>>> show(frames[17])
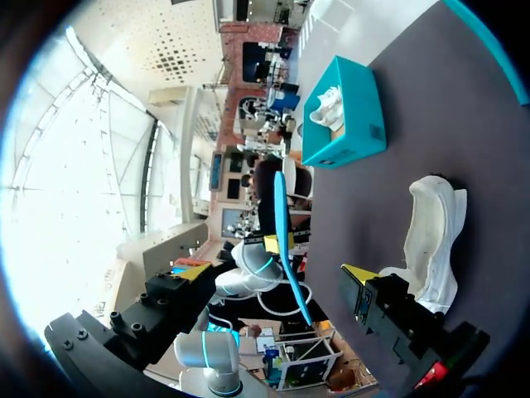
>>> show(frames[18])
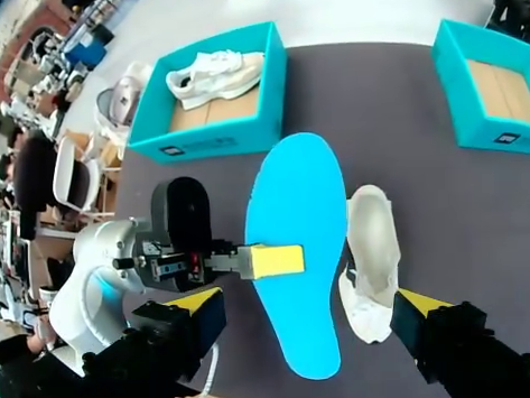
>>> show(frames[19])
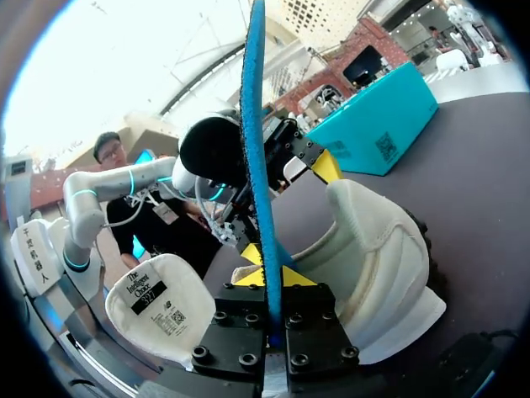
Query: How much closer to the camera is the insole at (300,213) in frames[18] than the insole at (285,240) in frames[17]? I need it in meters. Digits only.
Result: 0.044
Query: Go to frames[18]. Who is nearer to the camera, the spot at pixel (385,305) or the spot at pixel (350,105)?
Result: spot at pixel (385,305)
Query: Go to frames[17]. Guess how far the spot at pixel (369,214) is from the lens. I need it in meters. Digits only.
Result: 0.466
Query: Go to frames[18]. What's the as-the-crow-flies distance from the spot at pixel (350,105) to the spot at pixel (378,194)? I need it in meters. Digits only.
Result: 0.266
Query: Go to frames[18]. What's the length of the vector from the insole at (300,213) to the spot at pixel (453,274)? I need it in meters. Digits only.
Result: 0.398
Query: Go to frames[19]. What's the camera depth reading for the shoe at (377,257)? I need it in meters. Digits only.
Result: 0.066
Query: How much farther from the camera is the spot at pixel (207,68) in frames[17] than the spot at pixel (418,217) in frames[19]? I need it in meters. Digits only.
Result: 4.453
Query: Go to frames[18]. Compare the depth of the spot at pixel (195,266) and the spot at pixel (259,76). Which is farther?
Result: spot at pixel (259,76)
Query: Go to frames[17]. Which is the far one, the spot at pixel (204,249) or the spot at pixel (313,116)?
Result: spot at pixel (204,249)
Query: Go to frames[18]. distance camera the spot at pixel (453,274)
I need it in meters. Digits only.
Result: 0.342
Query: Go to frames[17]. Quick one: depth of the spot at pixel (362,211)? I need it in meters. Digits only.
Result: 0.507
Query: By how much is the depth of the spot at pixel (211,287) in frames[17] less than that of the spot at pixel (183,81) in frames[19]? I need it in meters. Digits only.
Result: 5.248
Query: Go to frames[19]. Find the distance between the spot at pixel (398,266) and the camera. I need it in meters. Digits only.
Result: 0.065
